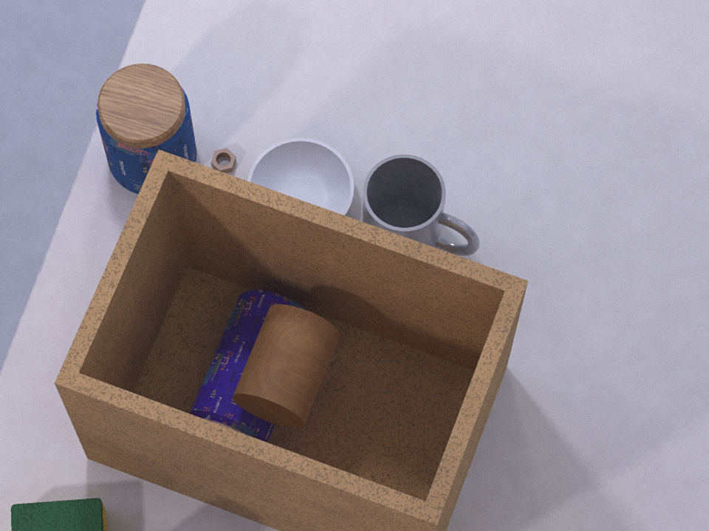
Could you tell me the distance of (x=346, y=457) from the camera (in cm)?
179.2

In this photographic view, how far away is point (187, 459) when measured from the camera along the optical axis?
65.22 inches

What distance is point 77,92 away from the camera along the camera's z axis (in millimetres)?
2797

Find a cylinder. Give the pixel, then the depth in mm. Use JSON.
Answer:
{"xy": [286, 366], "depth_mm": 1692}

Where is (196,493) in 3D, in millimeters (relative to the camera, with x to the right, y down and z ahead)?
(-129, 186, 1758)

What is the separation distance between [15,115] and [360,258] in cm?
121.8

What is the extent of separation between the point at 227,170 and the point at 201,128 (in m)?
0.049

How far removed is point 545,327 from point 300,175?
0.251 meters

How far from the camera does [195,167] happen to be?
1645mm

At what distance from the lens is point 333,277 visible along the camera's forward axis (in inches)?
68.18

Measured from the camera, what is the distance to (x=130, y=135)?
1765 millimetres

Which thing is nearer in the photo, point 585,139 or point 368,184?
point 368,184

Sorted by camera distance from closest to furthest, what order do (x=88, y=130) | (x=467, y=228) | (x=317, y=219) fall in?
(x=317, y=219) < (x=467, y=228) < (x=88, y=130)

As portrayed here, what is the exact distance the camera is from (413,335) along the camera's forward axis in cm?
179.1

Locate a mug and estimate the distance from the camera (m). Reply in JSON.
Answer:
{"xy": [413, 203], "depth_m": 1.868}

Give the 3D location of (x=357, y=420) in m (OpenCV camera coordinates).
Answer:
(0.003, 0.130, 1.803)

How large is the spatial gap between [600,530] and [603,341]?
0.539 feet

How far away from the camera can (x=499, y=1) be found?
1.939m
